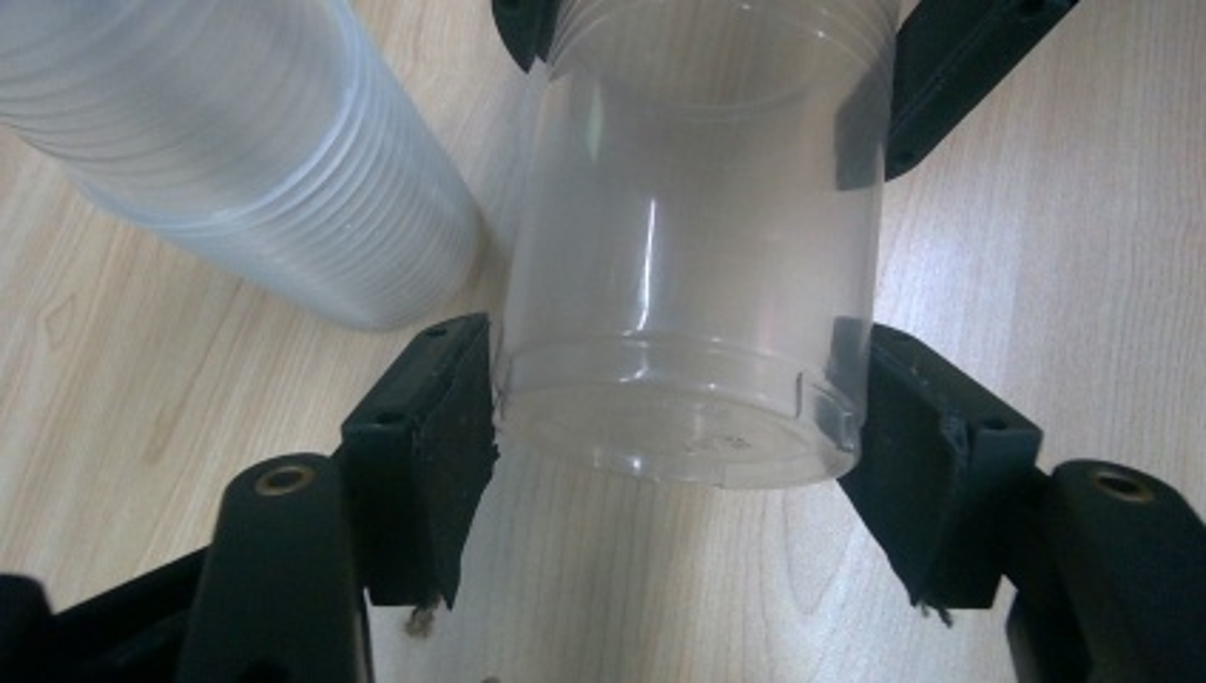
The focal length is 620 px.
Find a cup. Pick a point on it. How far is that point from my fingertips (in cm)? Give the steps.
Where the fingertips would meet: pixel (655, 383), depth ~ 11.4 cm
Cup: pixel (681, 354), depth ~ 6.7 cm
Ahead = object depth - fingertip depth = 6.7 - 11.4 = -4.7 cm
Right of the fingertips ~ -0.1 cm
Down from the fingertips ~ -0.6 cm
Straight-line distance = sqrt(ahead**2 + right**2 + down**2) = sqrt((-4.7)**2 + (-0.1)**2 + (-0.6)**2) = 4.7 cm
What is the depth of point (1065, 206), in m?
0.201
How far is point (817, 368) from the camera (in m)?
0.073
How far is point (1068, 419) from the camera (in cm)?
18.6
